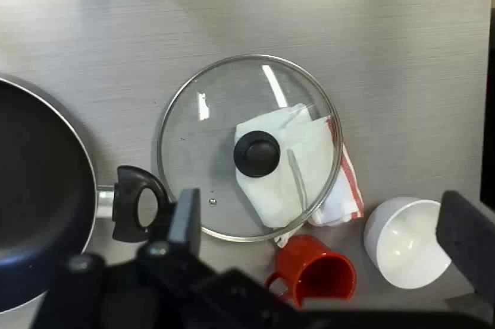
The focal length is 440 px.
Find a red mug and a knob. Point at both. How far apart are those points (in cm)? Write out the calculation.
Red mug: pixel (304, 262), depth ≈ 56.1 cm
Knob: pixel (257, 154), depth ≈ 53.4 cm
Gap in the image plane ≈ 15.3 cm
Depth gap = 56.1 - 53.4 = 2.7 cm
Total distance = √(gap in the image plane² + depth gap²) = √(15.3² + 2.7²) = 15.5 cm
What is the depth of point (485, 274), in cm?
13.2
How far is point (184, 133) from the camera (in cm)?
55.8
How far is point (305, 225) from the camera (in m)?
0.633
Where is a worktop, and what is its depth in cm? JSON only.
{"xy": [407, 61], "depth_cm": 61.7}
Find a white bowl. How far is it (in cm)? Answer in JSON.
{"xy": [405, 244], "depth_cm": 64.4}
